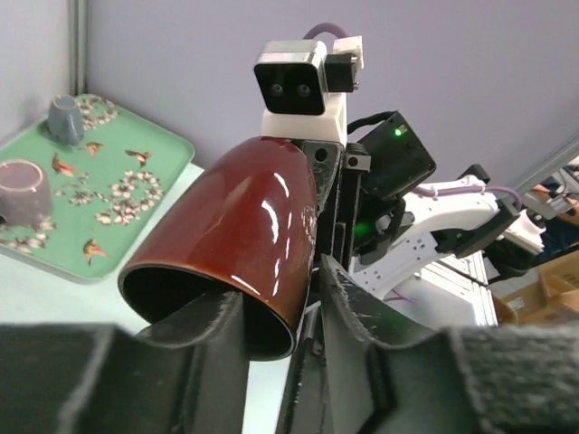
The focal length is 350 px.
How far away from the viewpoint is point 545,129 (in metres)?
0.733

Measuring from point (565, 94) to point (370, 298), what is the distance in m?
0.821

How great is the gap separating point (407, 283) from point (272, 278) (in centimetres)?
95.5

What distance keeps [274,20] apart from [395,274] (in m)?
0.537

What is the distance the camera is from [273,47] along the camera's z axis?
0.710ft

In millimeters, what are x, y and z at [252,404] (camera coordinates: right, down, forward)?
(-7, 35, 66)

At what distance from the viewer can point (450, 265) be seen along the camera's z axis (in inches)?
44.52

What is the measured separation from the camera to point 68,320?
1.884ft

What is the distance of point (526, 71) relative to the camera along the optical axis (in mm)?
666

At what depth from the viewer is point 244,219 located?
114mm

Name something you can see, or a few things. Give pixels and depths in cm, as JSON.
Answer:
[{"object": "grey cup", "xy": [65, 117], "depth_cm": 71.8}, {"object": "mauve mug", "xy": [22, 190], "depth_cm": 57.3}]

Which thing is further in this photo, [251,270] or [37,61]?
[37,61]

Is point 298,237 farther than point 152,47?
No

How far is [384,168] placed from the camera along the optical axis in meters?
0.282

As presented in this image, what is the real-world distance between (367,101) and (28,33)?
0.674 meters

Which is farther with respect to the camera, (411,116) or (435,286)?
(435,286)

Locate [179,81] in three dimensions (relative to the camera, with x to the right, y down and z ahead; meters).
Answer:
(-0.263, -0.321, 0.818)

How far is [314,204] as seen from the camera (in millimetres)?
154
